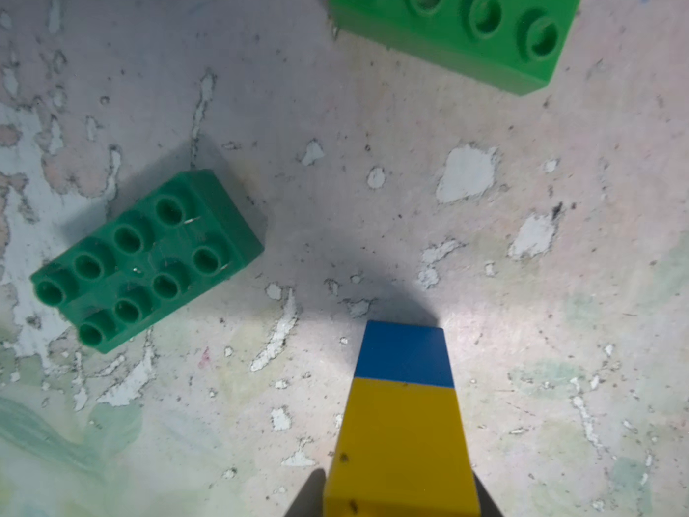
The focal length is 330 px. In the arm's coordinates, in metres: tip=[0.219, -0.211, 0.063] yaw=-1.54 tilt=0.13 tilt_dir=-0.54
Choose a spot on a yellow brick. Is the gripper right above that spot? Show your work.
Yellow brick: at (399, 495)
Spot straight below the gripper: (383, 365)
Gap right in the picture ≈ 0.000 m
Gap up in the picture ≈ 0.022 m (as if seen from straight overhead; perspective puts the point's pixel below the landing spot)
Picture right, in the arm's axes = (cos(yaw), sin(yaw)) = (cos(-1.54), sin(-1.54)) = (0.031, -1.000)
Picture up, in the arm's axes = (-sin(yaw), cos(yaw)) = (1.000, 0.031)
Move = gap right × picture right + gap up × picture up = 0.000 × (0.031, -1.000) + 0.022 × (1.000, 0.031) = (0.022, 0.001) m
Target = tip + move = (0.219, -0.211) + (0.022, 0.001) = (0.241, -0.210) m
Distance to move = √(0.022² + 0.001²) = 0.022 m
Lined up (within 0.02 m)? 0.022 ≥ 0.02, so no
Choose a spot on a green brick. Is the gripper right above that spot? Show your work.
Green brick: at (485, 22)
Spot straight below the gripper: (383, 365)
Gap right in the picture ≈ 0.026 m
Gap up in the picture ≈ 0.110 m
Picture right, in the arm's axes = (cos(yaw), sin(yaw)) = (cos(-1.54), sin(-1.54)) = (0.031, -1.000)
Picture up, in the arm's axes = (-sin(yaw), cos(yaw)) = (1.000, 0.031)
Move = gap right × picture right + gap up × picture up = 0.026 × (0.031, -1.000) + 0.110 × (1.000, 0.031) = (0.111, -0.023) m
Target = tip + move = (0.219, -0.211) + (0.111, -0.023) = (0.330, -0.234) m
Distance to move = √(0.111² + (-0.023)²) = 0.113 m
Lined up (within 0.02 m)? 0.113 ≥ 0.02, so no
